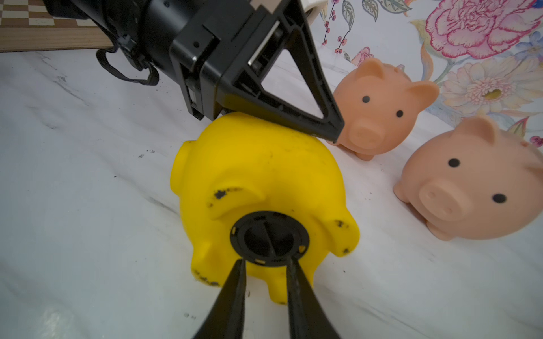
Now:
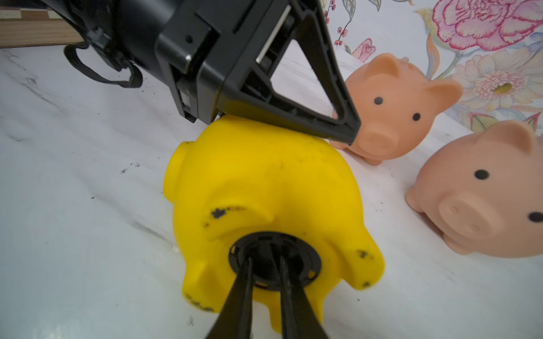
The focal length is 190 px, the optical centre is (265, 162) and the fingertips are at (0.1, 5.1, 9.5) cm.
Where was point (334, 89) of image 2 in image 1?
[319, 92]
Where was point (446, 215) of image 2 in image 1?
[425, 201]
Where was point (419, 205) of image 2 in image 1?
[405, 195]
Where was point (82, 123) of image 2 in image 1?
[105, 116]
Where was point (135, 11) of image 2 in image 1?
[157, 22]
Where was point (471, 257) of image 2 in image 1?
[452, 242]
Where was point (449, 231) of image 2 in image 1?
[430, 216]
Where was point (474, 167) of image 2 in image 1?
[448, 157]
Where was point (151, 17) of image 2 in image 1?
[168, 27]
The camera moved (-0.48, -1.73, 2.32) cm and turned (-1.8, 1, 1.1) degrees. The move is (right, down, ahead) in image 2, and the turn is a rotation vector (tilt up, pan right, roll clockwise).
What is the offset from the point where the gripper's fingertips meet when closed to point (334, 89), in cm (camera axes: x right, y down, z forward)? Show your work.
Same point in image 1: (319, 92)
Lens distortion: small
Without the rotation = (319, 92) rotated by (1.8, -1, -1.1) degrees = (315, 84)
Parallax in x = 315 - 334 = -19 px
Pixels from centre = 315 - 265 = 50 px
Depth = (focal length · move right - pixels from centre · move ahead) / parallax = (190 · (-0.48) - 50 · 2.32) / (-19) = (-91.2 - 116) / (-19) = -207.2 / (-19) = 10.9 cm
Right of the camera ≈ 4.0 cm
Down from the camera ≈ -3.9 cm
From the fingertips = (right, down, depth) - fingertips = (4.0, -3.9, 10.9) - (0.1, 5.1, 9.5) = (3.9, -9.0, 1.4) cm
Would the fingertips close on that exact spot? no
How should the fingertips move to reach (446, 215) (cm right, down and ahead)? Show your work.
Same point in image 1: (425, 201)
Lens distortion: small
Without the rotation = (425, 201) rotated by (1.8, -1, -1.1) degrees = (419, 191)
Parallax in x = 419 - 446 = -27 px
Pixels from centre = 419 - 265 = 154 px
Depth = (focal length · move right - pixels from centre · move ahead) / parallax = (190 · (-0.48) - 154 · 2.32) / (-27) = (-91.2 - 357.28) / (-27) = -448.48 / (-27) = 16.6 cm
Right of the camera ≈ 15.9 cm
Down from the camera ≈ 4.3 cm
From the fingertips = (right, down, depth) - fingertips = (15.9, 4.3, 16.6) - (0.1, 5.1, 9.5) = (15.8, -0.8, 7.1) cm
Would the fingertips close on that exact spot? no
